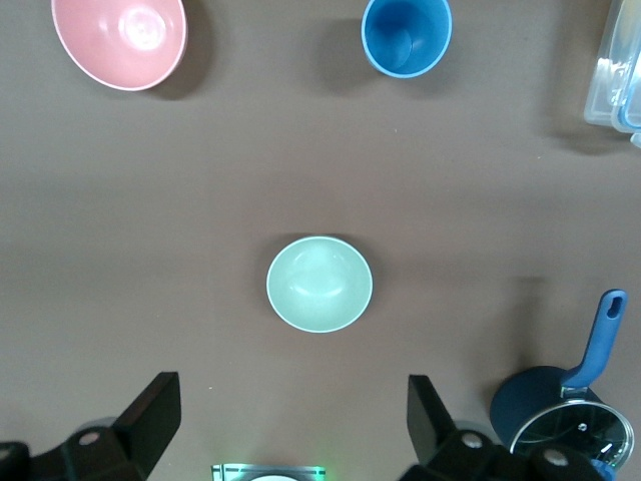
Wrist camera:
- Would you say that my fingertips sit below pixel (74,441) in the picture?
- no
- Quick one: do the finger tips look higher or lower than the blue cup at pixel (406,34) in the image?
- lower
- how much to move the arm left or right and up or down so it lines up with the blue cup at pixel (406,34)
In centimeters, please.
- right by 11.1cm; up by 26.8cm
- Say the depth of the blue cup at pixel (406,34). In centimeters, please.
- 45.1cm
